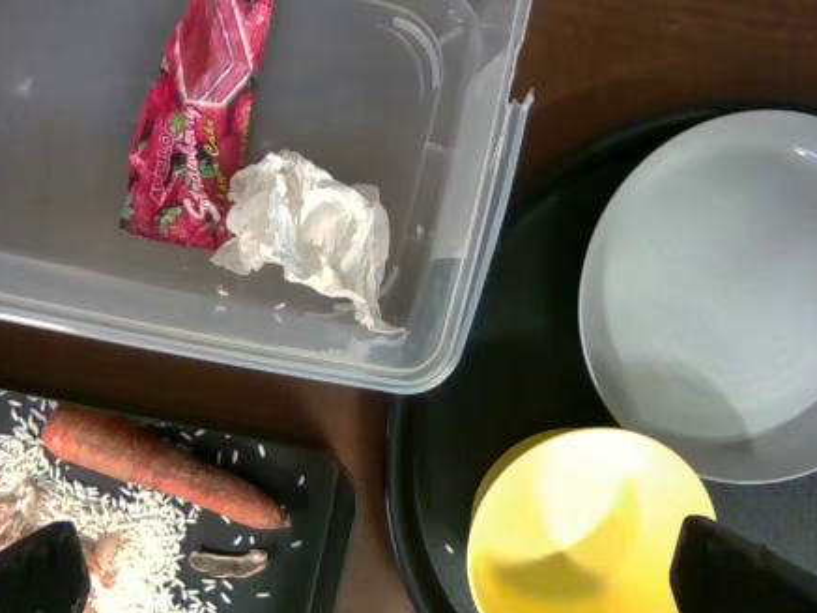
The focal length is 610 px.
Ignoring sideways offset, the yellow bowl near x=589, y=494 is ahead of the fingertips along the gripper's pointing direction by 18.4 centimetres.
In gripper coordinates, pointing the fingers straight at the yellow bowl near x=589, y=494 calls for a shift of 11.0 centimetres right and 14.6 centimetres down.
